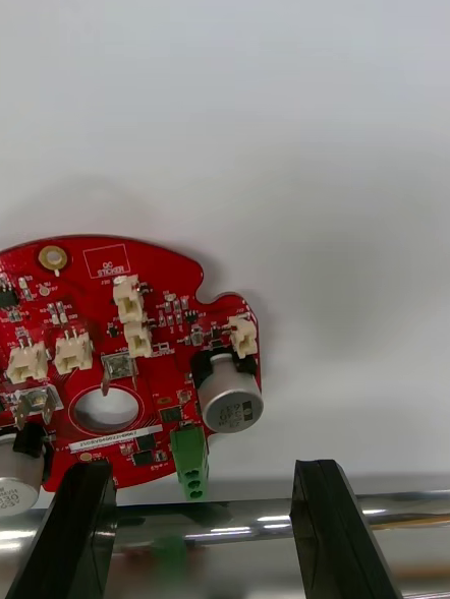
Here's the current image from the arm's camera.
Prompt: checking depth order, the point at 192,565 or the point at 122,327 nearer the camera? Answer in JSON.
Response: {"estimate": "point at 122,327"}

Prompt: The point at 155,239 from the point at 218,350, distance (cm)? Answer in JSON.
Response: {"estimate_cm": 3.4}

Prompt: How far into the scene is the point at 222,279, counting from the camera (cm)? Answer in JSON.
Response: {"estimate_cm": 11.4}

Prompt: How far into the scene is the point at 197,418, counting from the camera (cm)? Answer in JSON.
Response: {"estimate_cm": 12.2}

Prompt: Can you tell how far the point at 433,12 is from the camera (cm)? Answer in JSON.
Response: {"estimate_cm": 10.0}

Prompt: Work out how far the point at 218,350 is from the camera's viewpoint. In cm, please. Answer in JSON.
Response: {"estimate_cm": 10.7}

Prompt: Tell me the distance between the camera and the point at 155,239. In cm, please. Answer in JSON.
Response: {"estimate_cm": 10.6}

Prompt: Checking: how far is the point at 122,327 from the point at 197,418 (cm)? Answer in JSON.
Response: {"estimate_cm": 4.0}

